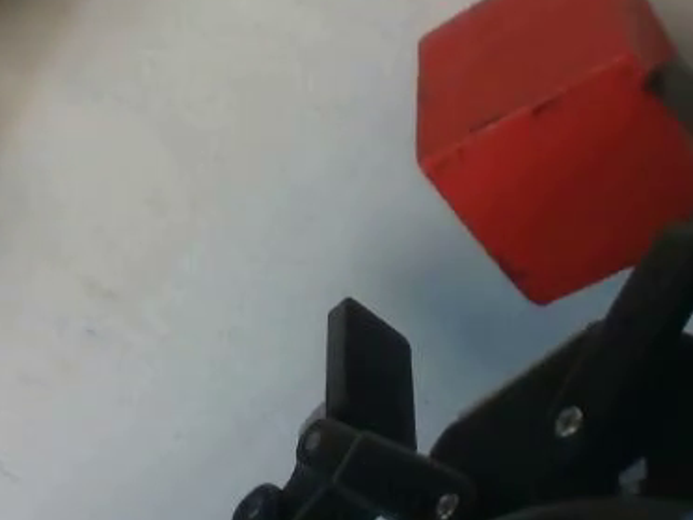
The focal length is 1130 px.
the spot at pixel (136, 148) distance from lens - 295 mm
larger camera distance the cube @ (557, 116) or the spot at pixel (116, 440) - the spot at pixel (116, 440)
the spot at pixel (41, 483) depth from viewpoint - 393 mm
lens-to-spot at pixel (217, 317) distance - 333 mm
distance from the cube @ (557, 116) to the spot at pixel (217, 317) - 148 mm
